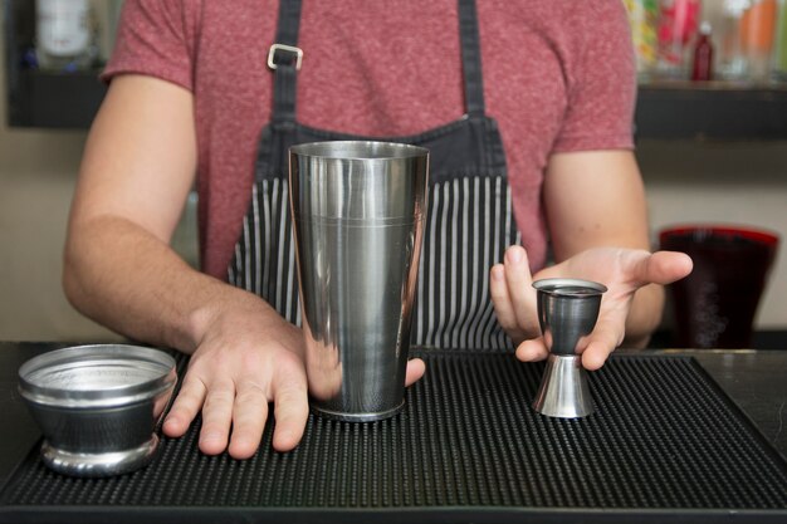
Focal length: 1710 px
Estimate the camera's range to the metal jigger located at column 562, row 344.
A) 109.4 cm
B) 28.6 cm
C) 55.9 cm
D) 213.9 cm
A
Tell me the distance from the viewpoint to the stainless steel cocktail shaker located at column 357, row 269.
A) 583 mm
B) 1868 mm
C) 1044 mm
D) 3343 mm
C
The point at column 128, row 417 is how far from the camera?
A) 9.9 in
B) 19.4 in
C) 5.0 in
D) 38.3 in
D
